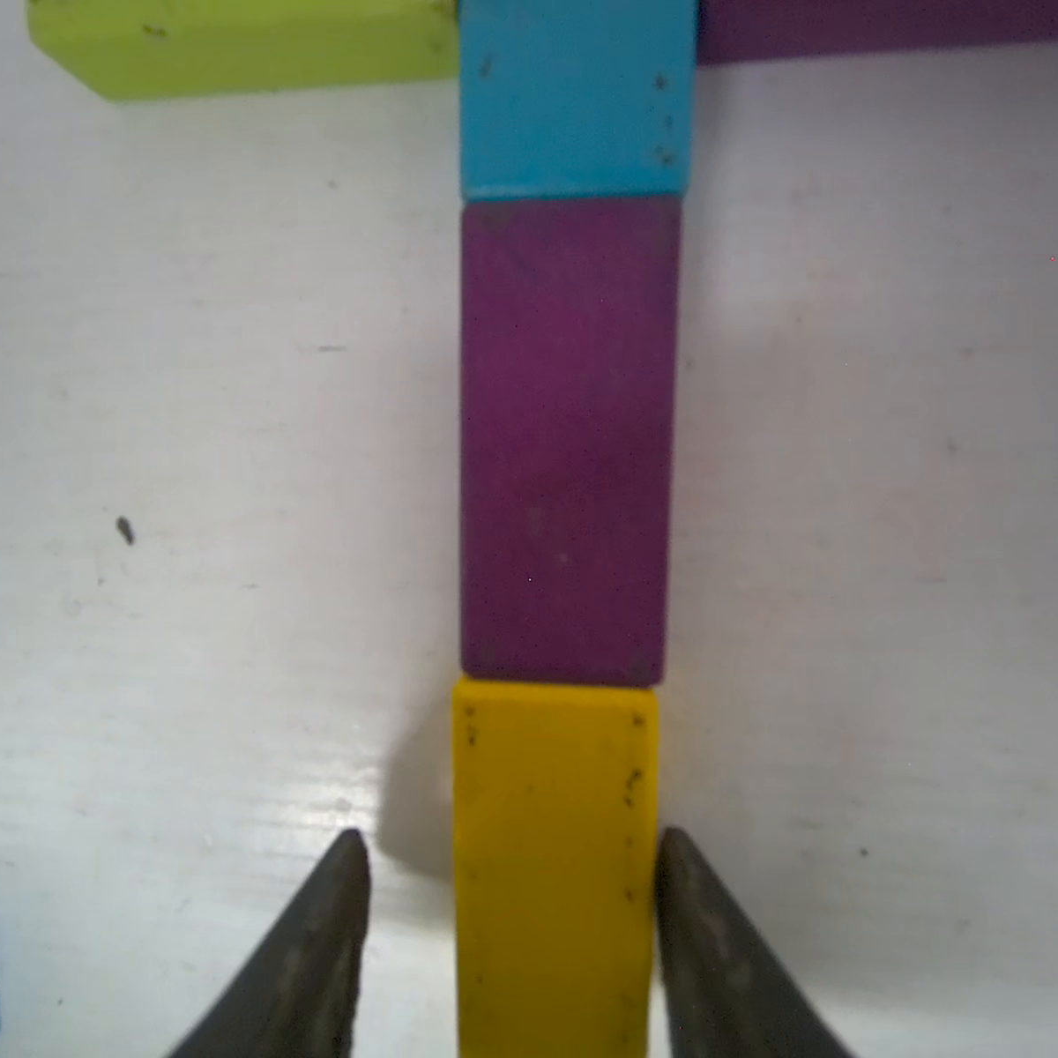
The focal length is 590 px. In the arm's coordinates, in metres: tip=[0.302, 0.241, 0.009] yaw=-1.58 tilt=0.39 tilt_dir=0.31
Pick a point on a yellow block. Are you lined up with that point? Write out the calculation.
Yellow block: pixel (557, 758)
Going straight down, the gripper lands at: (502, 863)
Error right in the picture ≈ 0.009 m
Error up in the picture ≈ 0.021 m
Picture right, in the arm's axes = (cos(yaw), sin(yaw)) = (cos(-1.58), sin(-1.58)) = (-0.009, -1.000)
Picture up, in the arm's axes = (-sin(yaw), cos(yaw)) = (1.000, -0.009)
Move = error right × picture right + error up × picture up = 0.009 × (-0.009, -1.000) + 0.021 × (1.000, -0.009) = (0.021, -0.009) m
New position = tip + move = (0.302, 0.241) + (0.021, -0.009) = (0.323, 0.232) m
Length of the move = √(0.021² + (-0.009)²) = 0.023 m
Lined up (within 0.02 m)? 0.023 ≥ 0.02, so no
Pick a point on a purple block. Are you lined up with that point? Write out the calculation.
Purple block: pixel (569, 266)
Going straight down, the gripper lands at: (502, 863)
Error right in the picture ≈ 0.009 m
Error up in the picture ≈ 0.083 m
Picture right, in the arm's axes = (cos(yaw), sin(yaw)) = (cos(-1.58), sin(-1.58)) = (-0.009, -1.000)
Picture up, in the arm's axes = (-sin(yaw), cos(yaw)) = (1.000, -0.009)
Move = error right × picture right + error up × picture up = 0.009 × (-0.009, -1.000) + 0.083 × (1.000, -0.009) = (0.083, -0.010) m
New position = tip + move = (0.302, 0.241) + (0.083, -0.010) = (0.385, 0.231) m
Length of the move = √(0.083² + (-0.010)²) = 0.084 m
Lined up (within 0.02 m)? 0.084 ≥ 0.02, so no
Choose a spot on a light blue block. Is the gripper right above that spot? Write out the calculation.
Light blue block: pixel (575, 71)
Going straight down, the gripper lands at: (502, 863)
Error right in the picture ≈ 0.010 m
Error up in the picture ≈ 0.104 m
Picture right, in the arm's axes = (cos(yaw), sin(yaw)) = (cos(-1.58), sin(-1.58)) = (-0.009, -1.000)
Picture up, in the arm's axes = (-sin(yaw), cos(yaw)) = (1.000, -0.009)
Move = error right × picture right + error up × picture up = 0.010 × (-0.009, -1.000) + 0.104 × (1.000, -0.009) = (0.104, -0.011) m
New position = tip + move = (0.302, 0.241) + (0.104, -0.011) = (0.406, 0.230) m
Length of the move = √(0.104² + (-0.011)²) = 0.105 m
Lined up (within 0.02 m)? 0.105 ≥ 0.02, so no
